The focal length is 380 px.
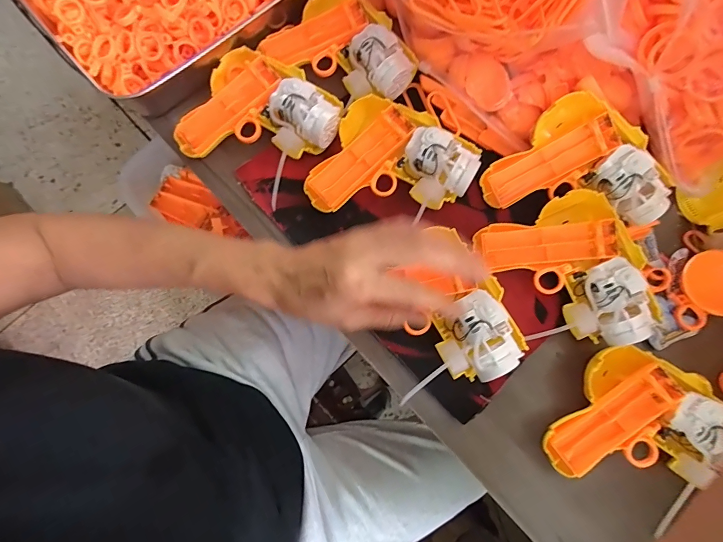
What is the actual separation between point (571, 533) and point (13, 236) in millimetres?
488

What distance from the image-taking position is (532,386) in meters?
0.343

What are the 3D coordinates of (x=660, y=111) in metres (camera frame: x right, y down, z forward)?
(0.258, -0.138, 0.328)

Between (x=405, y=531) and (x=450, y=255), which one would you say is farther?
(x=405, y=531)

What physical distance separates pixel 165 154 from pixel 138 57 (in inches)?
12.03

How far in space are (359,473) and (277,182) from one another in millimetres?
345

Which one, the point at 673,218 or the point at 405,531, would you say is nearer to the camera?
the point at 673,218

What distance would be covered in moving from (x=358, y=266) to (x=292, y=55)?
27.3 centimetres

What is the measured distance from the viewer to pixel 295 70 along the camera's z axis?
0.372 m

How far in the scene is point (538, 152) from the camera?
13.65 inches

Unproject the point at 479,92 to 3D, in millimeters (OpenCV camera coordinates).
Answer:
(115, -174, 370)

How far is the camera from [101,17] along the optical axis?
35.9cm

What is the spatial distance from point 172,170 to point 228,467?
1.731ft

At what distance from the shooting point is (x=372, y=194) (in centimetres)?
36.6

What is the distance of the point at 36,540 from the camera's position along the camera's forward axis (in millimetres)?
164

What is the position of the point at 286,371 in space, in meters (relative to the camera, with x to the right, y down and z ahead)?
(-0.092, 0.122, 0.462)

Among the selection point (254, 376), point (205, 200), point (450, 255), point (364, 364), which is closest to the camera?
point (450, 255)

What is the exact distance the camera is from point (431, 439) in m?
0.479

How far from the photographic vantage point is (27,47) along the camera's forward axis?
119.7 centimetres

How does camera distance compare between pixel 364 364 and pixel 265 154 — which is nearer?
pixel 265 154

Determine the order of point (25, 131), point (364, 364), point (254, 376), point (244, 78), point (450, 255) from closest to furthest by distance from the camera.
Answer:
1. point (450, 255)
2. point (244, 78)
3. point (254, 376)
4. point (364, 364)
5. point (25, 131)

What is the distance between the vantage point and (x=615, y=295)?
0.320 m

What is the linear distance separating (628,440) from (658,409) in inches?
1.43
